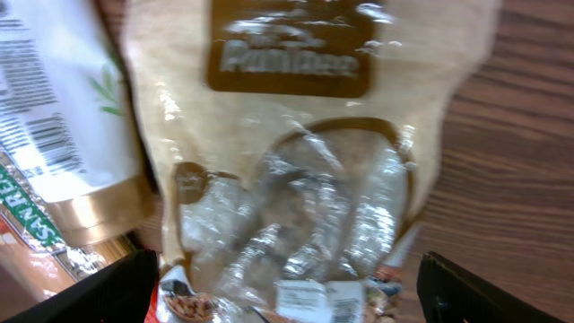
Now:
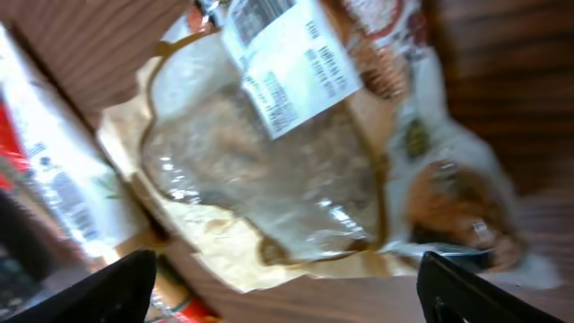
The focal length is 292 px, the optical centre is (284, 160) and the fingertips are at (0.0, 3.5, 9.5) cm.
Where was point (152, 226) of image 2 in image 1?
[146, 174]
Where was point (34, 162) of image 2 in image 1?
out of view
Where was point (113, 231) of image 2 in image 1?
[100, 165]
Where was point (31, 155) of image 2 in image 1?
out of view
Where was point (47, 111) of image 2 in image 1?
out of view
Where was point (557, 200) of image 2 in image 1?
out of view
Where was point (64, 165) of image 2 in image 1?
[35, 30]
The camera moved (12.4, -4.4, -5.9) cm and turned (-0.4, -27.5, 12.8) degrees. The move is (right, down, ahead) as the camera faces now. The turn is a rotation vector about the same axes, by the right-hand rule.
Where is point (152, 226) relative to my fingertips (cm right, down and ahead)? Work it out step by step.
Match in image 1: (146, 174)
Lens distortion: small
Corrected for the turn = (146, 174) rotated by (0.4, 27.5, -12.8) degrees = (300, 183)
Shift in x = 300 - 152 = 148 px
Pixels from centre = 300 - 284 = 16 px
Depth = (focal length · move right - pixels from centre · move ahead) / shift = (292 · 12.4 - 16 · (-5.9)) / 148 = (3620.8 - (-94.4)) / 148 = 3715.2 / 148 = 25.1 cm
Right of the camera = (x - centre x) · depth / focal length = (152 - 284) · 25.1 / 292 = -11.3 cm
Down from the camera = (y - centre y) · depth / focal length = (226 - 160) · 25.1 / 292 = 5.7 cm
From the fingertips = (right, down, depth) - fingertips = (-11.3, 5.7, 25.1) - (0.0, 3.5, 9.5) = (-11.3, 2.2, 15.6) cm
Would closing now pinch that exact spot? no
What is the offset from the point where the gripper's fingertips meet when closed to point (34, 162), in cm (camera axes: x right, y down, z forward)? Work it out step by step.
Match in image 1: out of view, so can't triangulate
Depth by eye ≈ 24.6 cm
Right of the camera ≈ -21.3 cm
Down from the camera ≈ 0.2 cm
From the fingertips = (right, down, depth) - fingertips = (-21.3, 0.2, 24.6) - (0.0, 3.5, 9.5) = (-21.3, -3.3, 15.1) cm
Would closing now pinch that exact spot? no
